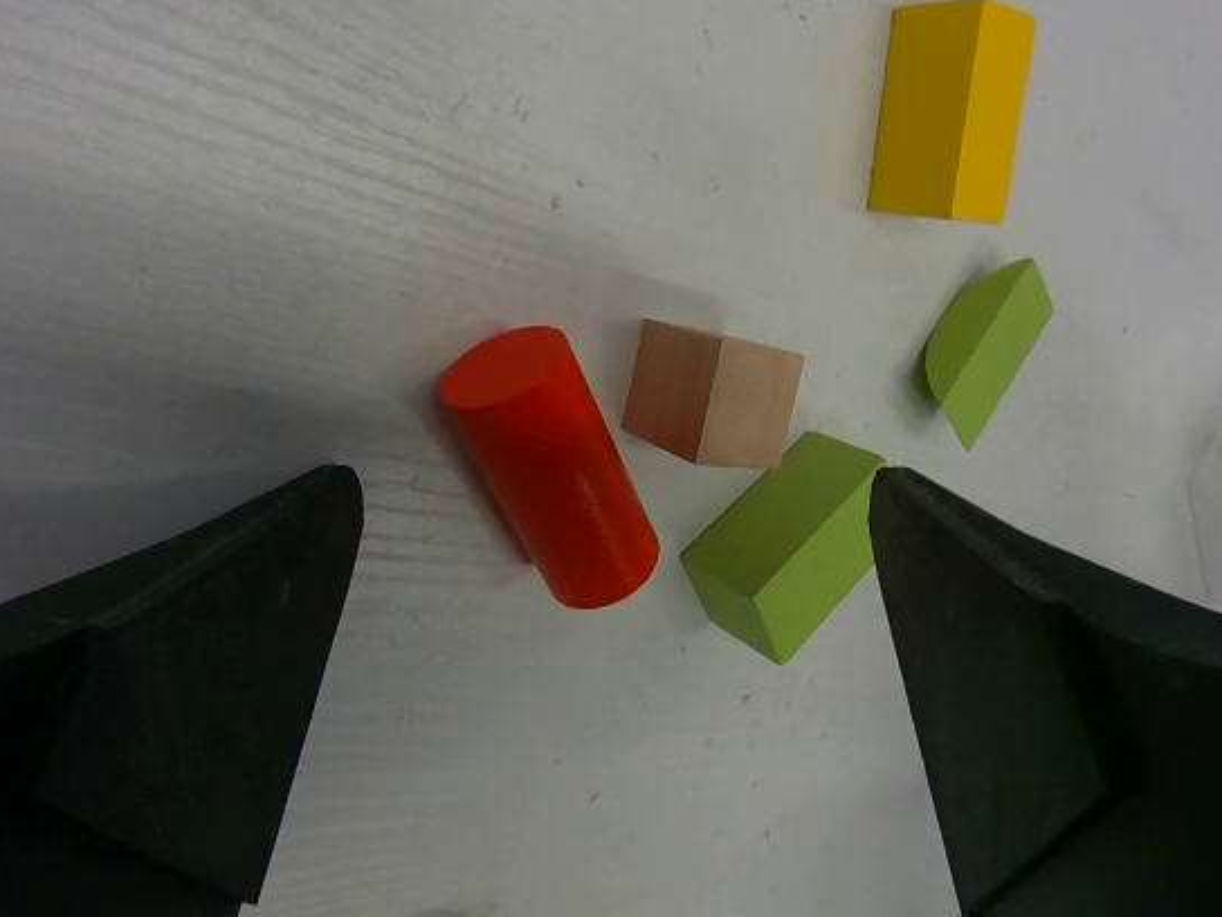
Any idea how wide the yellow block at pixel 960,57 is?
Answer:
3.3 centimetres
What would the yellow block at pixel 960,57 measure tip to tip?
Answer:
4.9 centimetres
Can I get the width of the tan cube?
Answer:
3.3 centimetres
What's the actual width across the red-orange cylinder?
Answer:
2.4 centimetres
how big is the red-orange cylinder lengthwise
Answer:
5.5 centimetres
